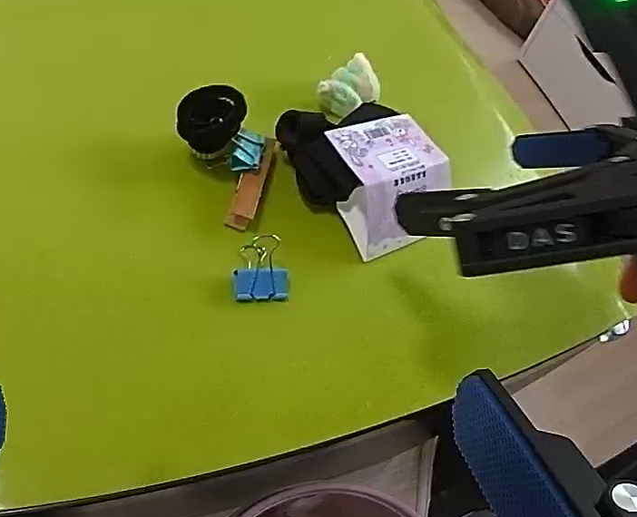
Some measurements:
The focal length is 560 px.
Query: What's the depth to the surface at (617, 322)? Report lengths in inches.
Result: It's about 13.2 inches away.
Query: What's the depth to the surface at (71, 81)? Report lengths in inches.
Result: It's about 12.1 inches away.
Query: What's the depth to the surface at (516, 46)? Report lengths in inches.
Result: It's about 49.1 inches away.
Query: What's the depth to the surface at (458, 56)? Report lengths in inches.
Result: It's about 17.6 inches away.
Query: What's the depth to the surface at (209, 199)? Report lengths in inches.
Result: It's about 11.5 inches away.
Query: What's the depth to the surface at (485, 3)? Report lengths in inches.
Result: It's about 51.8 inches away.
